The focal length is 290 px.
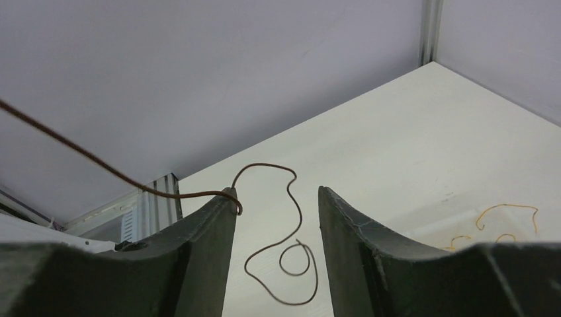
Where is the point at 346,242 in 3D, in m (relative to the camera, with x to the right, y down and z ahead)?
(0.020, 0.025, 0.086)

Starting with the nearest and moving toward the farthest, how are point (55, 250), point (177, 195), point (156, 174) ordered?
point (55, 250) → point (177, 195) → point (156, 174)

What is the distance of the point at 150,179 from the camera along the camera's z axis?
0.700 meters

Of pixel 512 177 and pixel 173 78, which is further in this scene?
pixel 173 78

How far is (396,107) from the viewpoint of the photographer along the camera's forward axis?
0.645 metres

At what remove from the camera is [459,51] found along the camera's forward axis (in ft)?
2.164

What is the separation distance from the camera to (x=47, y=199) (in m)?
0.638

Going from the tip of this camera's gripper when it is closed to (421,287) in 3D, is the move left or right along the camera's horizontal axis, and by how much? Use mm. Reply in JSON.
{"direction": "right", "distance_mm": 25}

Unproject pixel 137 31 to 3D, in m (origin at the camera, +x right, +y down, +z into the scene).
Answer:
(-0.248, -0.225, 0.496)

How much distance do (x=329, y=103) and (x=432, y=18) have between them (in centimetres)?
30.7

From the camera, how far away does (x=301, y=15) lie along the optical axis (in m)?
0.580

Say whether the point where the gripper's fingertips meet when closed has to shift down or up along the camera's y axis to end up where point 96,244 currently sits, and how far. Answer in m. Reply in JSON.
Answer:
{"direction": "down", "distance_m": 0.093}

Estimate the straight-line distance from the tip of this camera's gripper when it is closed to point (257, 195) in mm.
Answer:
441

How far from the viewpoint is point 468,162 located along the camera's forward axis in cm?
50.4

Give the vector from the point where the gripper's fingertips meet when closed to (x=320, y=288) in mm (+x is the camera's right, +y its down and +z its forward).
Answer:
(64, 179, 280)

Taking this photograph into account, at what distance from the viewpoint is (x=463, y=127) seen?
21.90 inches

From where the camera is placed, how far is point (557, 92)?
506 millimetres

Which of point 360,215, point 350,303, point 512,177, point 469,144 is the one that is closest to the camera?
point 350,303

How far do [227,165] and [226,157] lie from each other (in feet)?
0.238

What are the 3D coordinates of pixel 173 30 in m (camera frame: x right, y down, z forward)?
(-0.191, -0.235, 0.516)

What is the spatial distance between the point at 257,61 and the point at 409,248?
0.591 metres

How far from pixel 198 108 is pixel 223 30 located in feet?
0.573

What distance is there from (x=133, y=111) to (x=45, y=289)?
622mm

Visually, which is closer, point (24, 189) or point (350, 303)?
point (350, 303)

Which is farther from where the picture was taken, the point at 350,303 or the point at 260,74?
the point at 260,74

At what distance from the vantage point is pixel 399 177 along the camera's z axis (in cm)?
52.2

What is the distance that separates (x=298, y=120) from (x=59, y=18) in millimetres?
514
